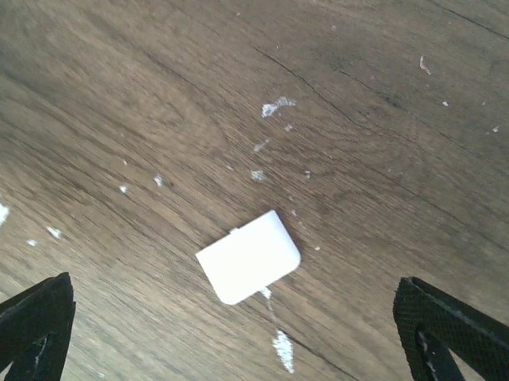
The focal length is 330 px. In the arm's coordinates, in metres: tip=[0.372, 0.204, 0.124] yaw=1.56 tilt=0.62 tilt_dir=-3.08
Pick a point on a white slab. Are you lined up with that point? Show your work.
White slab: at (258, 253)
Where the gripper would land if lowered straight down: (252, 269)
Offset right in the picture ≈ 0.004 m
Offset up in the picture ≈ 0.009 m
Picture right, in the arm's axes = (cos(yaw), sin(yaw)) = (cos(1.56), sin(1.56)) = (0.011, 1.000)
Picture up, in the arm's axes = (-sin(yaw), cos(yaw)) = (-1.000, 0.011)
Move = offset right × picture right + offset up × picture up = 0.004 × (0.011, 1.000) + 0.009 × (-1.000, 0.011) = (-0.009, 0.004) m
Target = tip + move = (0.372, 0.204) + (-0.009, 0.004) = (0.363, 0.208) m
Length of the move = √((-0.009)² + 0.004²) = 0.010 m
Lined up (within 0.02 m)? 0.010 < 0.02, so yes
